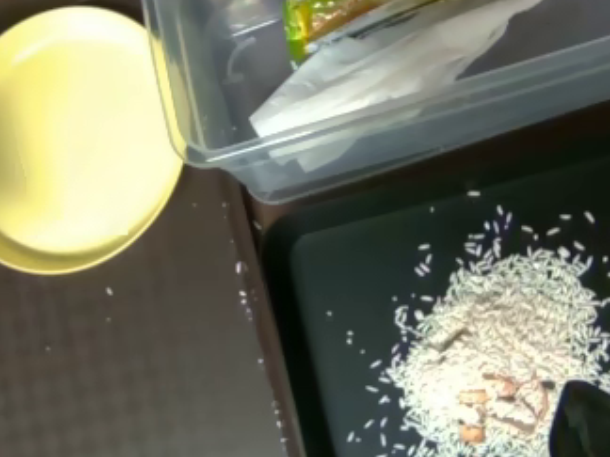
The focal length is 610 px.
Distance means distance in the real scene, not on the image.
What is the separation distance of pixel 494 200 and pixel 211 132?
0.17 m

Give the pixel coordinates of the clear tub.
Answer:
[473,111]

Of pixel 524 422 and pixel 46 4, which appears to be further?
pixel 46 4

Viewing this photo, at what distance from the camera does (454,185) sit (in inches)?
14.60

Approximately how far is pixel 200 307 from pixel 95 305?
2.90 inches

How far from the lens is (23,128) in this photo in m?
0.42

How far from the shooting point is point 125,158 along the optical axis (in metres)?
0.41

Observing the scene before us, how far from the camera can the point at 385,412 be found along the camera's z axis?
361mm

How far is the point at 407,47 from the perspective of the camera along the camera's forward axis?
360 mm

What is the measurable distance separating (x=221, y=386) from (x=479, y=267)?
0.555 feet

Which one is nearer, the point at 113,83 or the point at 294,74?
the point at 294,74

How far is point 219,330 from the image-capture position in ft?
1.25

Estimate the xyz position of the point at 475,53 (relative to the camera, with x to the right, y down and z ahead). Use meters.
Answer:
(0.098, -0.102, 0.362)

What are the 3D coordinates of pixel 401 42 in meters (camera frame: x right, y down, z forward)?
(0.056, -0.109, 0.361)

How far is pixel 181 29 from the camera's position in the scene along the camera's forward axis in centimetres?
31.1

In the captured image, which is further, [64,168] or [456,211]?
[64,168]

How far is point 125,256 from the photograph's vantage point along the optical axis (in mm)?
397

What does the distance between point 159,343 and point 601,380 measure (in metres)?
0.26
